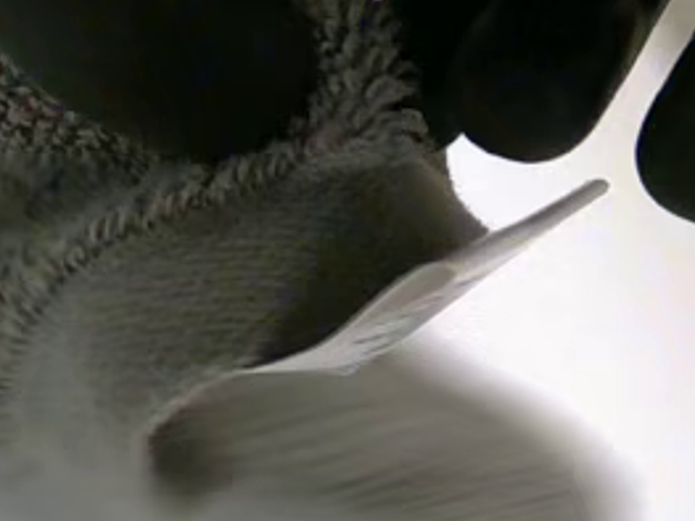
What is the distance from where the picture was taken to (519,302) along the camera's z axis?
1.387 feet

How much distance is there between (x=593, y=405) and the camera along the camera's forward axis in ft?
1.390

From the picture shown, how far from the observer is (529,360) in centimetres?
40.9

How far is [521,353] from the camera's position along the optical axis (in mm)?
406

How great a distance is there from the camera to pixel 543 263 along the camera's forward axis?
0.448 meters

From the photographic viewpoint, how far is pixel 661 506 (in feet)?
1.376

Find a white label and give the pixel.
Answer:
(439, 289)

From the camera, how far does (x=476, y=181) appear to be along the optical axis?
45.2 centimetres
